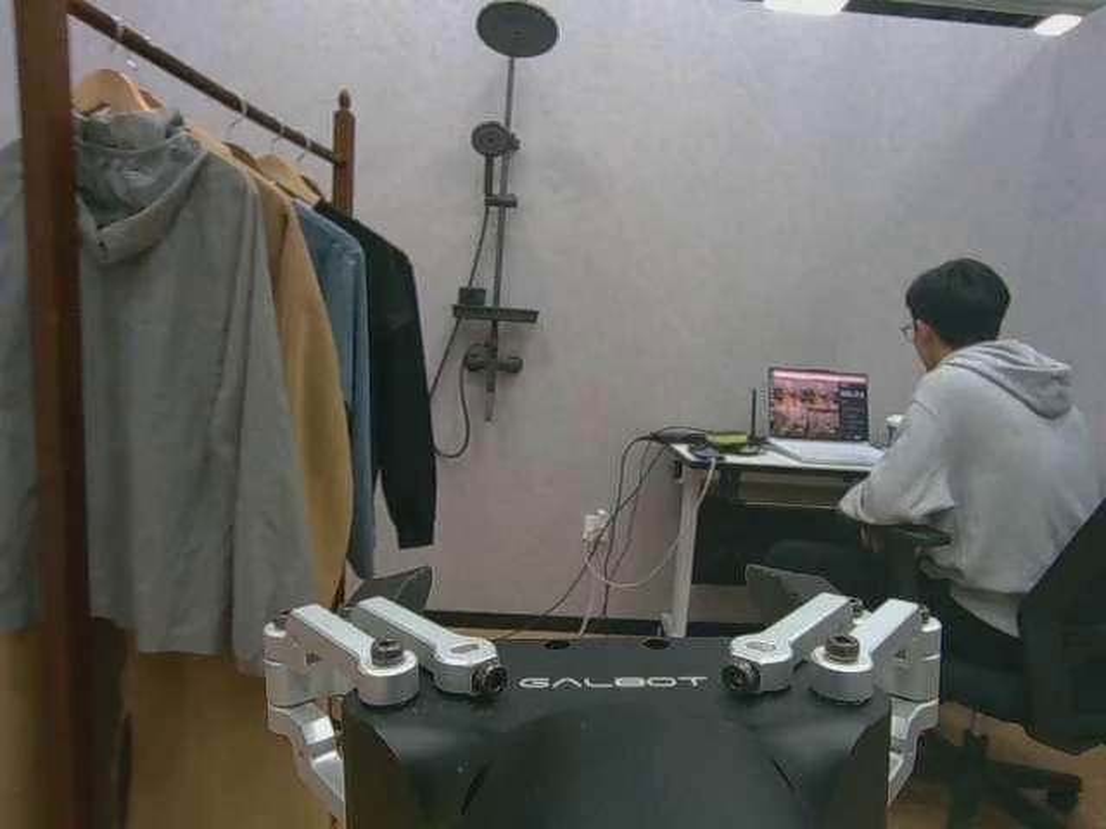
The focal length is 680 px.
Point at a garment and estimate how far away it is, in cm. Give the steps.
Position in the image: (989, 465)
Edges: (926, 572), (1063, 364)
Apparent span = √((1063 − 926)² + (572 − 364)²) = 249 px
Physical span ≈ 50.1 cm
Distance = focal length × physical span ÷ apparent span = 680 × 50.1 ÷ 249 = 136.8 cm
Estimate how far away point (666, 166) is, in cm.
228.2
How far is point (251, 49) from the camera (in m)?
2.18
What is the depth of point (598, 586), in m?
2.42
